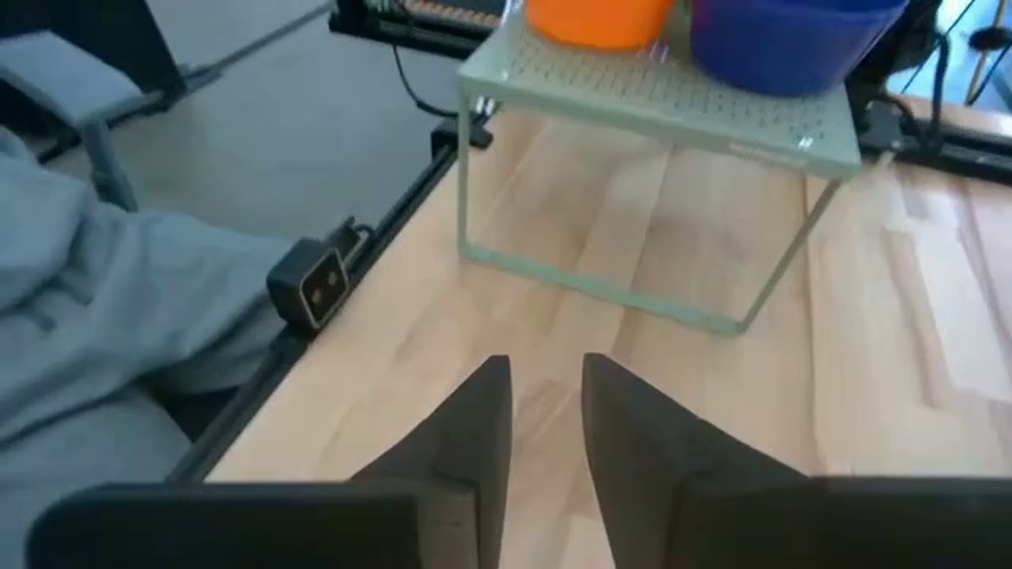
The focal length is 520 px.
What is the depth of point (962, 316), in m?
0.410
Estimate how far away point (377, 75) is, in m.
2.460
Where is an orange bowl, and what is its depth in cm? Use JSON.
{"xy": [606, 24], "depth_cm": 31.3}
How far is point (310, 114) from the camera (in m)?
2.196
